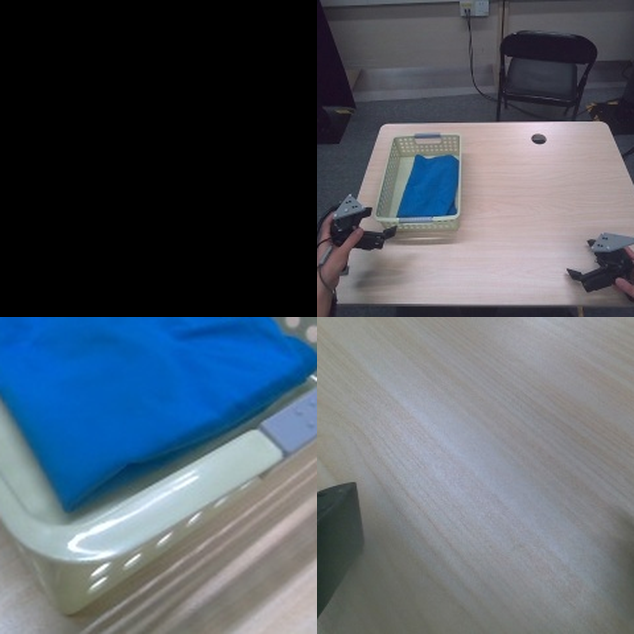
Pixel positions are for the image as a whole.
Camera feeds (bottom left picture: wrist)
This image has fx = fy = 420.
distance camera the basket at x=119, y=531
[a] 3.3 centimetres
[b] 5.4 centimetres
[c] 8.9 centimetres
c
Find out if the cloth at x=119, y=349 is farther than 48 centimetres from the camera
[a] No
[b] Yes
a
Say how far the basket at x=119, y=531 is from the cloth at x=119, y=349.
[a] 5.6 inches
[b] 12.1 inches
a
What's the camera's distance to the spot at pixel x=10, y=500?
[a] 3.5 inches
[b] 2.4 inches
a
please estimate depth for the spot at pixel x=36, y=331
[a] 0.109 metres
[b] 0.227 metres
b
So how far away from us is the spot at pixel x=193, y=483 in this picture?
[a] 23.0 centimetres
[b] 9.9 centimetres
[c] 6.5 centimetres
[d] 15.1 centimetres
b
